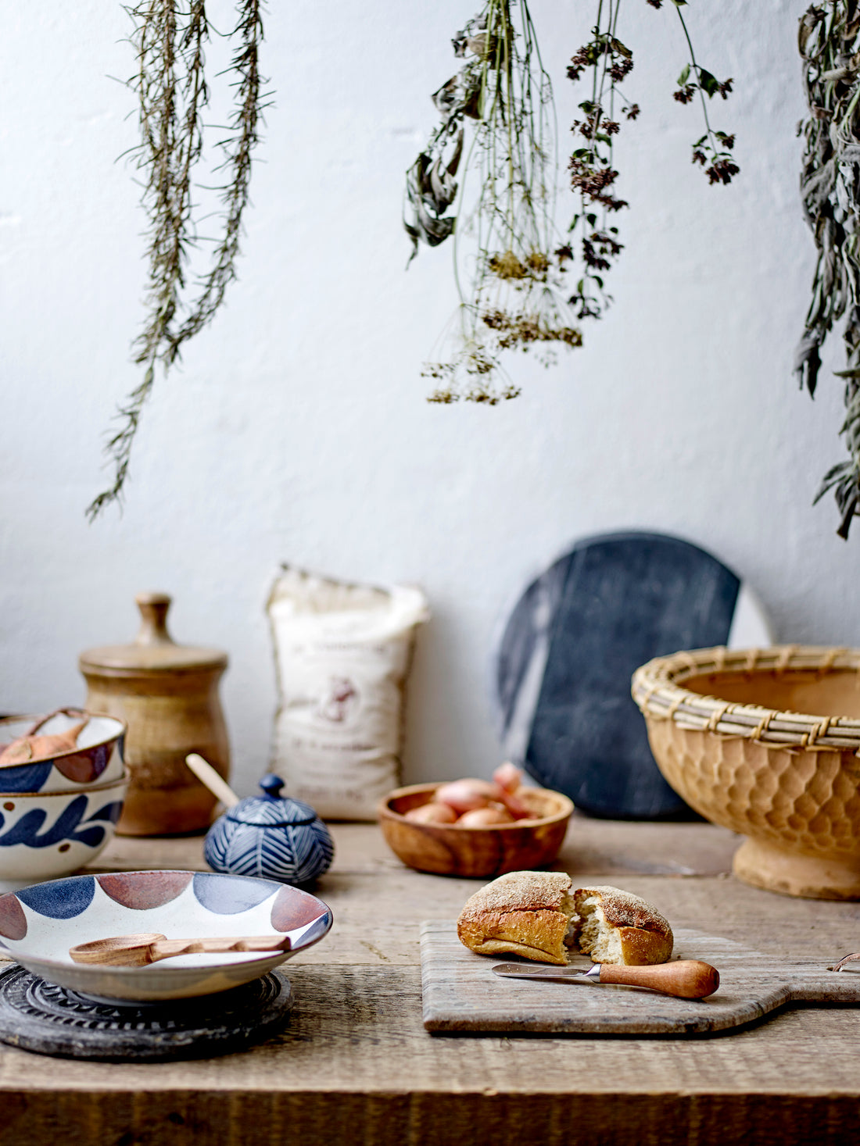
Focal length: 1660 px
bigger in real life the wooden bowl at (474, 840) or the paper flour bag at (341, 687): the paper flour bag
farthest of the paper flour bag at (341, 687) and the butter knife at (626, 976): the paper flour bag
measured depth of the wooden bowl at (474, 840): 1.4 meters
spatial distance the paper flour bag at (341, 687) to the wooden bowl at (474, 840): 0.3 meters
